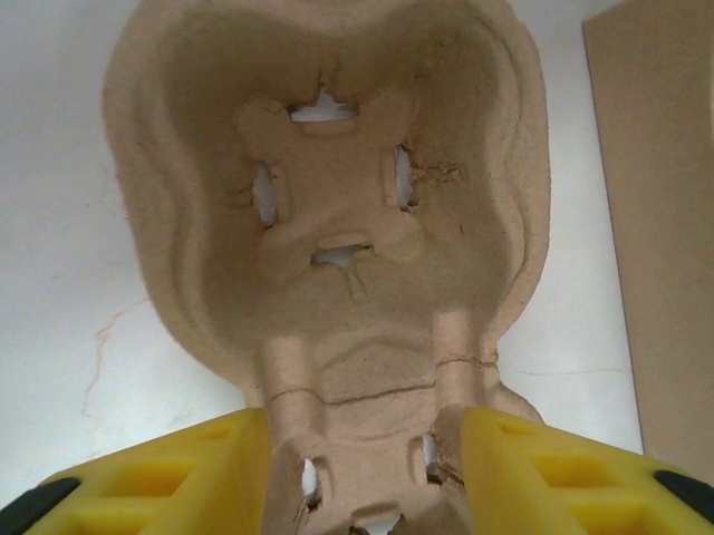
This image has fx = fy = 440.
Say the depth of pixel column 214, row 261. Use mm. I'd say 114 millimeters.
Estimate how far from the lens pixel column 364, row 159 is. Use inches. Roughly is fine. Close to 6 inches.
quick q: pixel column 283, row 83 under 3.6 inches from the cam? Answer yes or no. no
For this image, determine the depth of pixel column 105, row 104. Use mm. That's 93 millimeters.
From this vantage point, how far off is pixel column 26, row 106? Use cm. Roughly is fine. Estimated at 13 centimeters.
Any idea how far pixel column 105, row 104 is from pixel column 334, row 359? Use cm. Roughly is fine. My estimate is 8 centimeters.
